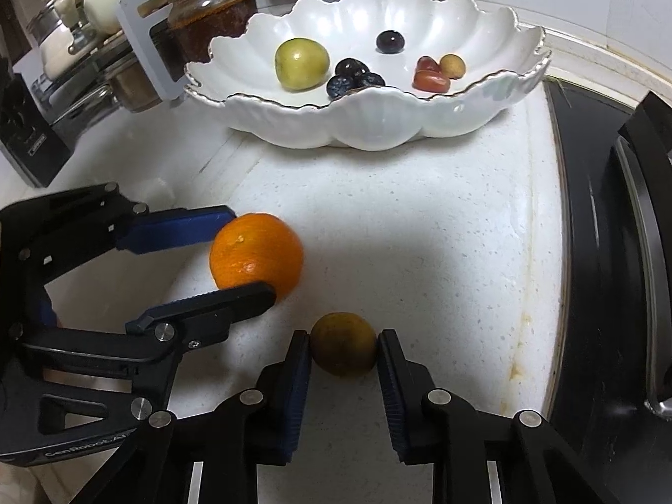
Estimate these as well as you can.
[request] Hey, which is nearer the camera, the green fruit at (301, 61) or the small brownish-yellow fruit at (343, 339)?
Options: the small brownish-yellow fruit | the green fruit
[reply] the small brownish-yellow fruit
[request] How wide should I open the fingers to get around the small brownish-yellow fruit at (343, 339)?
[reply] 2.5 cm
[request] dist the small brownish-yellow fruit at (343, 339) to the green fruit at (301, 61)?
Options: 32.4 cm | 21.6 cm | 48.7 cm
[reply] 21.6 cm
